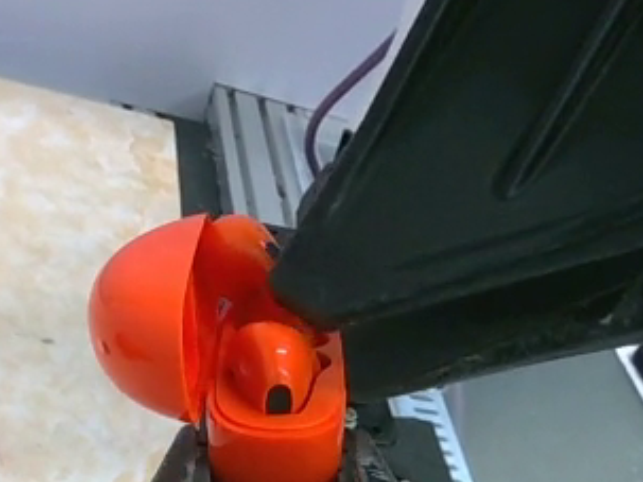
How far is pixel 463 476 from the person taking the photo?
49.3 centimetres

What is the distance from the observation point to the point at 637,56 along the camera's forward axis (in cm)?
12.3

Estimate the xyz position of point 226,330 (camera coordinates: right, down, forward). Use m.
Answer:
(-0.014, 0.013, 0.122)

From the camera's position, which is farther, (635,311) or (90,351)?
(90,351)

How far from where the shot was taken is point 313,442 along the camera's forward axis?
0.11 metres

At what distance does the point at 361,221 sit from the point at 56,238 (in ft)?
1.45

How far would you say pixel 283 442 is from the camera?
4.31 inches

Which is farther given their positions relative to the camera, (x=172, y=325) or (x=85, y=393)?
(x=85, y=393)

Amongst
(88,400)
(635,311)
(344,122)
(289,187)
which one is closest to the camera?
(635,311)

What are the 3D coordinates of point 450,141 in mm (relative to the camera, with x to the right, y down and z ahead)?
(19, -14, 125)

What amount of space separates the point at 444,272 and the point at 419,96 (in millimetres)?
27

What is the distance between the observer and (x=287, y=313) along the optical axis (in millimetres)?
126

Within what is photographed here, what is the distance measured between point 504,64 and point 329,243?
0.04 m

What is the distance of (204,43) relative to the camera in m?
0.75

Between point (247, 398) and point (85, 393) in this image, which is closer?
point (247, 398)

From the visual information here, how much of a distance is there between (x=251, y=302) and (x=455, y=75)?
4.5 cm

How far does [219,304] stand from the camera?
125mm

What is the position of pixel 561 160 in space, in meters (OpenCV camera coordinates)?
(0.034, -0.011, 0.121)

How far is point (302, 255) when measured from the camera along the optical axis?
0.12 metres

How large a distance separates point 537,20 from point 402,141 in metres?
0.03

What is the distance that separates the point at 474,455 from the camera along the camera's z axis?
51.3 cm

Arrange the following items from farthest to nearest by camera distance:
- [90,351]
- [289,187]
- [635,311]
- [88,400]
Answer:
[289,187] > [90,351] > [88,400] > [635,311]

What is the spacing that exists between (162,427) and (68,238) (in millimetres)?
159
